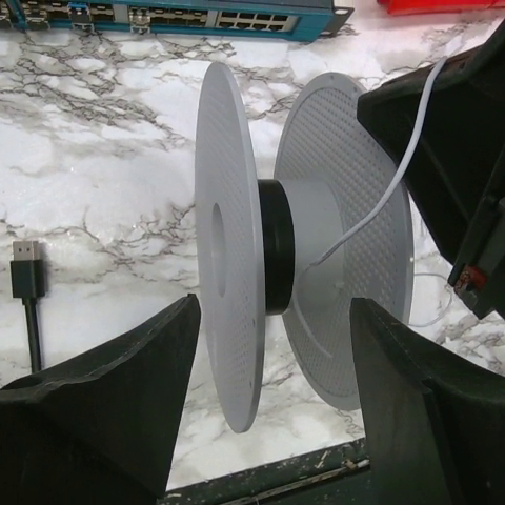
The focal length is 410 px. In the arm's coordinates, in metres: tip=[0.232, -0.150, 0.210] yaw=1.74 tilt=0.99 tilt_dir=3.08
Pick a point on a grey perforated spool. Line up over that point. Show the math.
Grey perforated spool: pixel (237, 321)
Where the gripper would land: (273, 308)
Offset right in the picture ~ -0.006 m
Offset up in the picture ~ -0.007 m
Picture right, in the arm's axes = (cos(yaw), sin(yaw)) = (cos(1.74), sin(1.74)) = (-0.168, 0.986)
Picture up, in the arm's axes = (-sin(yaw), cos(yaw)) = (-0.986, -0.168)
Move = offset right * picture right + offset up * picture up = -0.006 * (-0.168, 0.986) + (-0.007) * (-0.986, -0.168) = (0.008, -0.005) m
New position = tip + move = (0.232, -0.150) + (0.008, -0.005) = (0.240, -0.155) m
Length of the move = sqrt(0.008**2 + (-0.005)**2) = 0.009 m
Lined up to begin with (within 0.02 m)? 0.009 < 0.02, so yes
